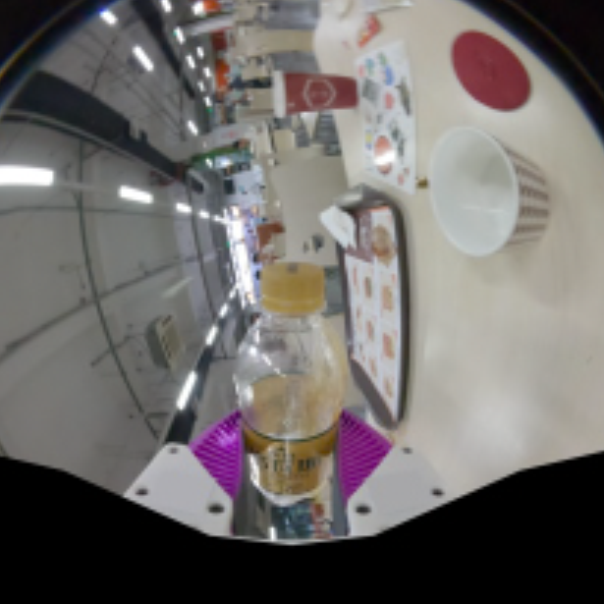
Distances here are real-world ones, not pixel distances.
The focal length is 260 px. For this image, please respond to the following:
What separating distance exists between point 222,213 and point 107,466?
7.134 m

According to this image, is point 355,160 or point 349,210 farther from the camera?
point 349,210

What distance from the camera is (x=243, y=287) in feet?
25.808

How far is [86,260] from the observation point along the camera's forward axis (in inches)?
103.76

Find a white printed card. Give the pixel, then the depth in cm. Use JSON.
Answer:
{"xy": [375, 263], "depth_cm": 40.7}

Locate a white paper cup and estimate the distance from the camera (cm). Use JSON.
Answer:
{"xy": [493, 190], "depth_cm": 13.1}

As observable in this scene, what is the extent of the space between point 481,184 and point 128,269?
493.3 cm

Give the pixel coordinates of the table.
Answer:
(567, 307)

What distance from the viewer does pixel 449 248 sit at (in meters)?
0.223

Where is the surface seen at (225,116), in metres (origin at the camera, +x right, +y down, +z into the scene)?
(-2.040, -5.143, 5.450)

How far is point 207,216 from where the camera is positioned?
23.605ft

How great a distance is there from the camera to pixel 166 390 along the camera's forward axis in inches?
167.40

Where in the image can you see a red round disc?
(490, 69)

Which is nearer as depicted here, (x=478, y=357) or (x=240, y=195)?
(x=478, y=357)

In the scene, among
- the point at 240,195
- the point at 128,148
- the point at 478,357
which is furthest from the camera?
the point at 240,195

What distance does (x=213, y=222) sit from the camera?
7434 mm

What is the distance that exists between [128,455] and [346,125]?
4191 millimetres

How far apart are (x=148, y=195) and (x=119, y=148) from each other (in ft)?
3.580

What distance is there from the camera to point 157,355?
3.741 meters

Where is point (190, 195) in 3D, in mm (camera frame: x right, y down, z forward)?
(-3135, -3038, 6362)

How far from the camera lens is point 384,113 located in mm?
254

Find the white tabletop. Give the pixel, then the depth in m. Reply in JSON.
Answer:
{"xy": [464, 307], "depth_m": 0.216}

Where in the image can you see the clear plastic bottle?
(287, 396)
